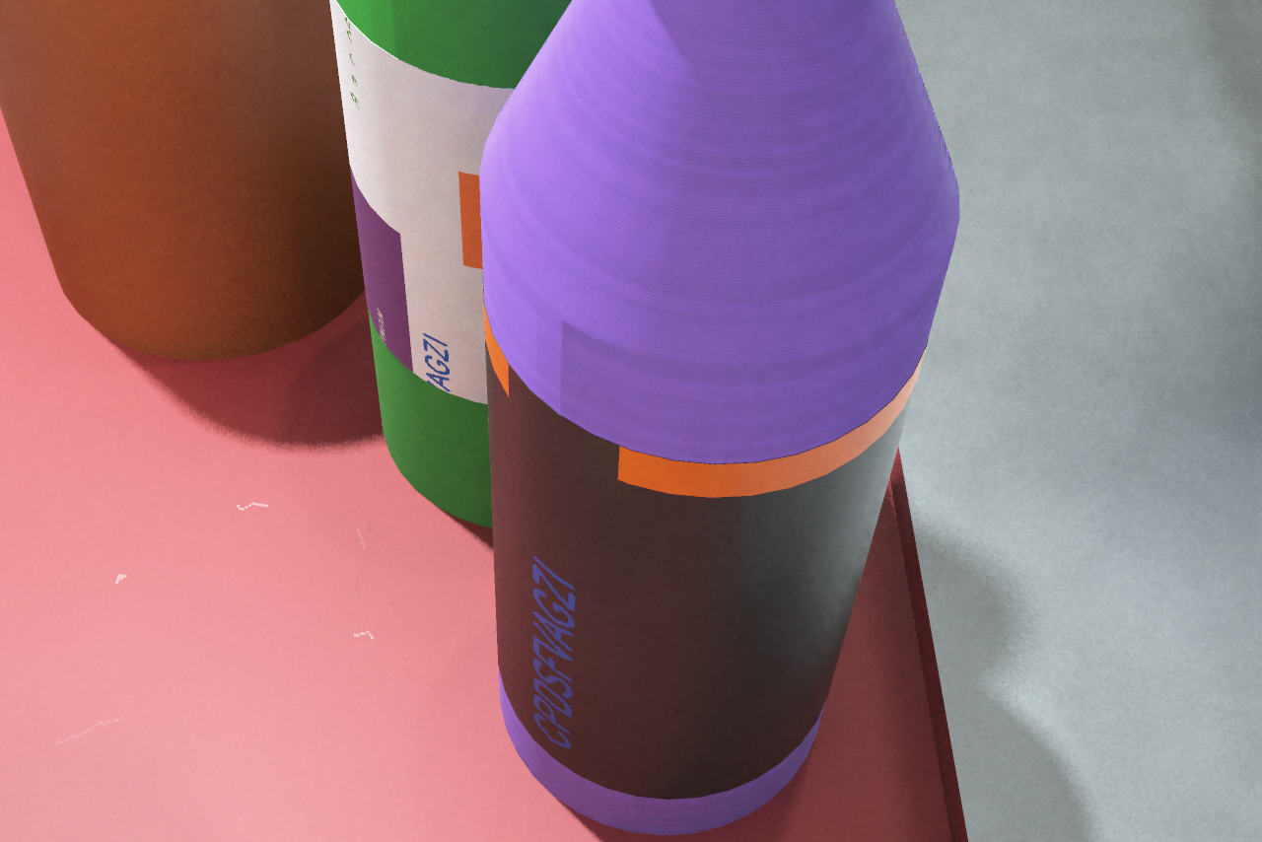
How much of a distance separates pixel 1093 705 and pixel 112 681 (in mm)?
176

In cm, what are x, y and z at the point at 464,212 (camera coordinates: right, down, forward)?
(-2.6, -3.2, 26.9)

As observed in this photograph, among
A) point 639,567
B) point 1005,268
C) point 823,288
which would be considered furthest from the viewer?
point 1005,268

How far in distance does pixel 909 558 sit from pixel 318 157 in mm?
136

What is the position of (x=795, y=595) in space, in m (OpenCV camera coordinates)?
(0.023, 0.024, 0.245)

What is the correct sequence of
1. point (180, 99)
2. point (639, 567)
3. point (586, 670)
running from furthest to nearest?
point (180, 99) > point (586, 670) > point (639, 567)

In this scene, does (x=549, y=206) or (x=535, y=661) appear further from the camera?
(x=535, y=661)

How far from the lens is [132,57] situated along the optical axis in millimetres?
295

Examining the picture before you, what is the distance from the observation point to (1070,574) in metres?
0.326

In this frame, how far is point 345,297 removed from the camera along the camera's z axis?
368 mm

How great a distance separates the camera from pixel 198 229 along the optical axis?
330 mm

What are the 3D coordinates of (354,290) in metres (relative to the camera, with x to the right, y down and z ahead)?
(-0.059, -0.028, 0.370)

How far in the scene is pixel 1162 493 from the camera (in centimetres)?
33.8

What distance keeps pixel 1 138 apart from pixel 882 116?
0.269m

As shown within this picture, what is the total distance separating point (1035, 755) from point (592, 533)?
11.2cm

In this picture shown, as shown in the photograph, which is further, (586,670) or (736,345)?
(586,670)

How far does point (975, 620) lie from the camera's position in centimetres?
31.9

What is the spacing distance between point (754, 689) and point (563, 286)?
89 millimetres

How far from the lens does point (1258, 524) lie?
1.098ft

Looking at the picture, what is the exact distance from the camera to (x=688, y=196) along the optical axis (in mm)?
189

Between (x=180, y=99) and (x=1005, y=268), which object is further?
(x=1005, y=268)

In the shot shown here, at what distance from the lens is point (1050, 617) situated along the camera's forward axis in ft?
1.050

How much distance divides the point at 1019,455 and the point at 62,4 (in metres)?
0.194
